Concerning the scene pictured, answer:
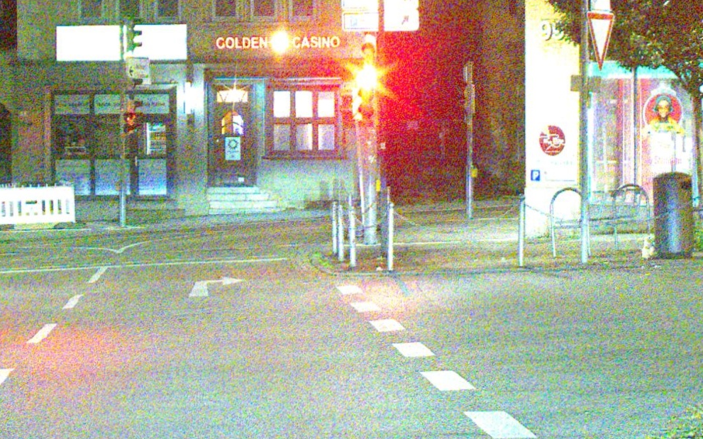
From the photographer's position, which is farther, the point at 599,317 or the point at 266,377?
the point at 599,317

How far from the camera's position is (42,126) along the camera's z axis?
208 ft

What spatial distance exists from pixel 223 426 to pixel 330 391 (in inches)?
91.0

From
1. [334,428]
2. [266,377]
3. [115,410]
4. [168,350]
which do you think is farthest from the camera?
[168,350]

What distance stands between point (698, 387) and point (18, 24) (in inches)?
2286

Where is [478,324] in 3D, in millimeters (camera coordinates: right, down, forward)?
(1190, 979, 22904)

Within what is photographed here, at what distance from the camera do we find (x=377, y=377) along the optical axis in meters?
18.0

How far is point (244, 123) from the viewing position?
6671 centimetres

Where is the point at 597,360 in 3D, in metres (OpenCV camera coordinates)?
(1.87, 1.07, 18.59)

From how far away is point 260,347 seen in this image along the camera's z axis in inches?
839

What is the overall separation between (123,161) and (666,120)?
2461 cm

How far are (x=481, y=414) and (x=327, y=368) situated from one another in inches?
147

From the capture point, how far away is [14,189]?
199 ft

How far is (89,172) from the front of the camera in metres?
63.6

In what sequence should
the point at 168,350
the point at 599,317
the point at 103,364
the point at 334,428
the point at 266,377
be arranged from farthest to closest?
the point at 599,317 → the point at 168,350 → the point at 103,364 → the point at 266,377 → the point at 334,428

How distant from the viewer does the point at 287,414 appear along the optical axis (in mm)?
15257

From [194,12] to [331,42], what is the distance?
12.1 feet

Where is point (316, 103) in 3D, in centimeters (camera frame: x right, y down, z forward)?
(-93, -306, 6460)

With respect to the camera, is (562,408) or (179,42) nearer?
(562,408)

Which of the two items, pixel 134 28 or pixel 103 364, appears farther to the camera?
pixel 134 28

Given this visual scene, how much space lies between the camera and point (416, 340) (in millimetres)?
21720

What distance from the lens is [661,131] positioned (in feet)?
150

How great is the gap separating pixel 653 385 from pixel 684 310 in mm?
6808
